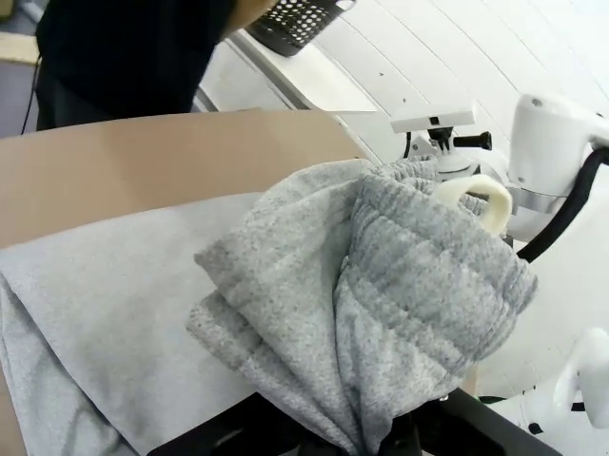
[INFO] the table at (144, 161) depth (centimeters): 30
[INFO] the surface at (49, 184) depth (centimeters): 22
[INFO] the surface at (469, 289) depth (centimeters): 7
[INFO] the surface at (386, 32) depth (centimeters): 147
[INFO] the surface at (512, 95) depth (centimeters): 136
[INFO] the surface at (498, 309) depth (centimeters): 7
